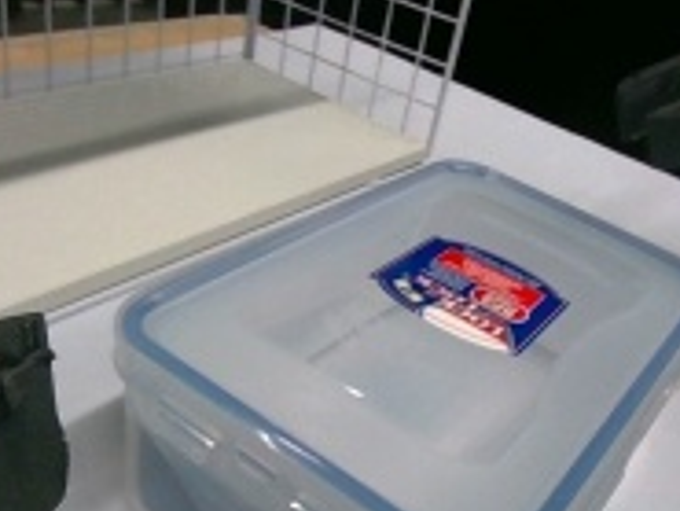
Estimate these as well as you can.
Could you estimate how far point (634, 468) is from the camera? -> 11.6 inches from the camera.
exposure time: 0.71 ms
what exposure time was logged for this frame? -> The logged exposure time was 0.71 ms.
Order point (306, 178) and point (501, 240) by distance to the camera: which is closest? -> It looks like point (501, 240) is nearer.
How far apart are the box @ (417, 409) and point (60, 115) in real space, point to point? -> Looks like 12.0 inches.
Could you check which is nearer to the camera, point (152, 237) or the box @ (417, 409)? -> The closer one is the box @ (417, 409).
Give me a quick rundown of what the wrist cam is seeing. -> A clear plastic tub with a blue-edged lid sits on a white surface, with a red, blue and white label on top. Behind it is a pale flat board next to a wire grid. Dark gripper parts show at the left and right edges, and the background is mostly black.
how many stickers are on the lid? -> Just one
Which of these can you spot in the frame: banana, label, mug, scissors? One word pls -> Label
